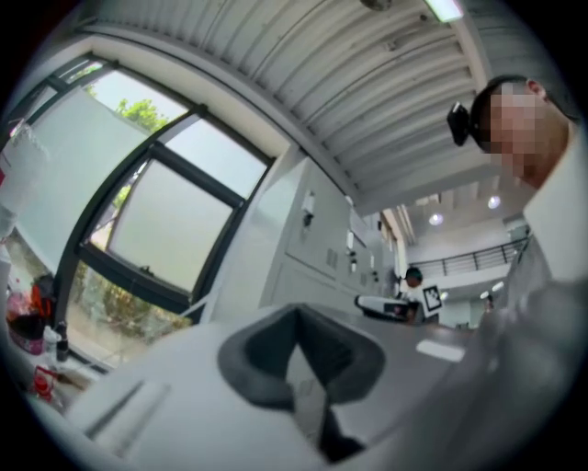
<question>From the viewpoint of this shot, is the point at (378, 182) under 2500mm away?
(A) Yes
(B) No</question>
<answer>(A)</answer>
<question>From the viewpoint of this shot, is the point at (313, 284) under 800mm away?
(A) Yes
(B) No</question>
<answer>(A)</answer>
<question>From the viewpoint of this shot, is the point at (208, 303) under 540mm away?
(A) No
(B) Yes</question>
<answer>(A)</answer>
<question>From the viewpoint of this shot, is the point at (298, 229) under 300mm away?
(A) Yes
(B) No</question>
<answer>(B)</answer>
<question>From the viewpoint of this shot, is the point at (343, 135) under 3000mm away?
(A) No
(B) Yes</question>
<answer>(B)</answer>
